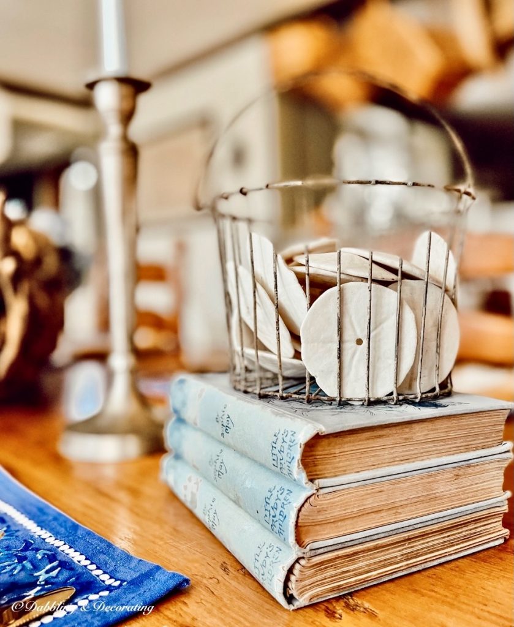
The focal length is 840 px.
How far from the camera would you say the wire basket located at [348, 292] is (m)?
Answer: Close to 0.453 meters.
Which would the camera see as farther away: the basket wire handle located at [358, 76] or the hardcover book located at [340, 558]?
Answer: The basket wire handle is further.
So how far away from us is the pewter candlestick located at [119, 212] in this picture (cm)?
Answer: Estimated at 67.3 centimeters.
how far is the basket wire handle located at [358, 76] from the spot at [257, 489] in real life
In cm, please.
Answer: It's about 30.5 centimeters.
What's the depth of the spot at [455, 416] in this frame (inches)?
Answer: It's 17.7 inches away.
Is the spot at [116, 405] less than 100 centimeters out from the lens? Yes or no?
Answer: yes
